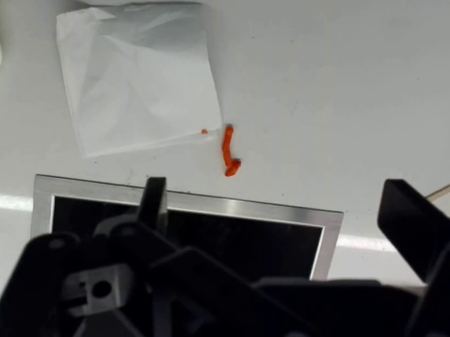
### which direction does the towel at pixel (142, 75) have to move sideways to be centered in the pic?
right

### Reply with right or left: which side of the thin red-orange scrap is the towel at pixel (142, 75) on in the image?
left

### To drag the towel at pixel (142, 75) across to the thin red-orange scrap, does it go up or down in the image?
down

